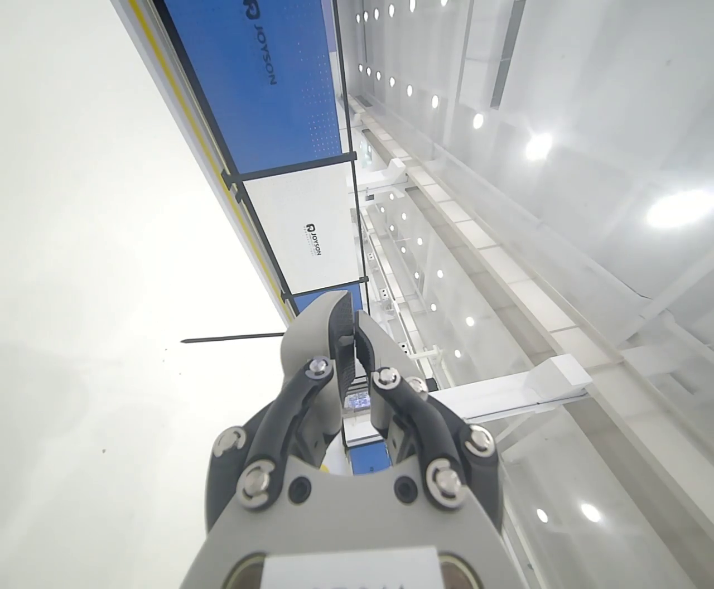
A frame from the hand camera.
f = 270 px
Q1. Judge whether pixel (273, 222) lies more than 1.3 m away from the camera.
a) No b) Yes
A1. b

Q2. How far off is pixel (364, 132) from whoever took this picture?
a) 7.31 m b) 11.75 m c) 30.33 m d) 18.88 m
A2. a

Q3. please estimate depth for pixel (128, 491)
a) 0.17 m b) 0.42 m c) 0.27 m
A3. a

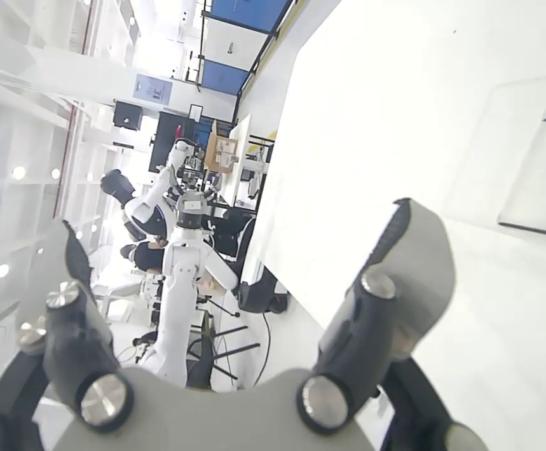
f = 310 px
Q4. Judge whether pixel (291, 220) lies more than 0.9 m away from the camera.
a) No b) Yes
A4. a

Q5. How far off is pixel (543, 66) from whoever took this picture?
a) 0.50 m b) 0.23 m c) 1.08 m
A5. b

Q6. please estimate depth for pixel (299, 204)
a) 0.99 m b) 2.80 m c) 0.59 m d) 1.66 m
A6. c

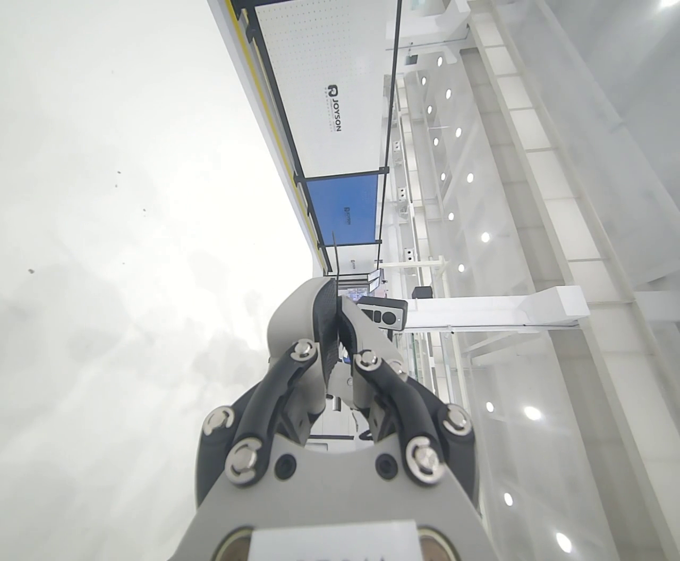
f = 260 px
Q7. Judge whether pixel (436, 350) lies more than 4 m away from the camera.
a) Yes b) No
A7. a

Q8. How far off is pixel (305, 163) from whoever took this picture?
a) 1.17 m b) 2.35 m
A8. b

Q9. please estimate depth for pixel (550, 524)
a) 5.58 m b) 2.91 m
A9. b

